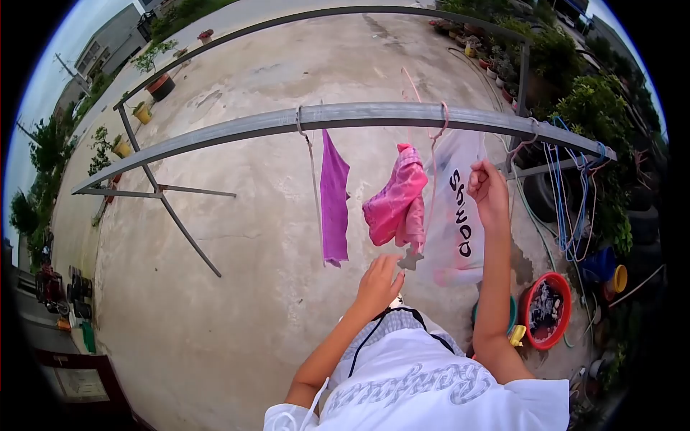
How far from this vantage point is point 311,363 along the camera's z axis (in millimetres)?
340

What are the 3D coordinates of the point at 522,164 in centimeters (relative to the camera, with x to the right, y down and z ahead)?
(177.0, -47.4, 157.3)

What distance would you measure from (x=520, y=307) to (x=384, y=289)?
1.47 m

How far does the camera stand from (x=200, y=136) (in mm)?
263

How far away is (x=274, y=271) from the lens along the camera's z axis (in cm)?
147.3

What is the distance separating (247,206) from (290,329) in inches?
39.35

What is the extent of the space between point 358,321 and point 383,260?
0.12 metres

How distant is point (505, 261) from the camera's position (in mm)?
276

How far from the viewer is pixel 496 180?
0.28m

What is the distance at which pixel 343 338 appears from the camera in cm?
36.2

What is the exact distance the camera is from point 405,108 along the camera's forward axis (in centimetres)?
23.7

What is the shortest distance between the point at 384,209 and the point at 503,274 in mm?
324

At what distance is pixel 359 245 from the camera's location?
4.721 feet

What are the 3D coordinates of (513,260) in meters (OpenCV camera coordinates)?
(1.298, 0.353, 1.254)

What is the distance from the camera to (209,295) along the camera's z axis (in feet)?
4.75

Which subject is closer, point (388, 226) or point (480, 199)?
point (480, 199)

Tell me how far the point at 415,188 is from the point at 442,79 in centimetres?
249.5

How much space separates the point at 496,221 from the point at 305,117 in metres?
0.31

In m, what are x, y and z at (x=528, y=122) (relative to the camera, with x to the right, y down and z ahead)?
(0.285, -0.139, 0.222)
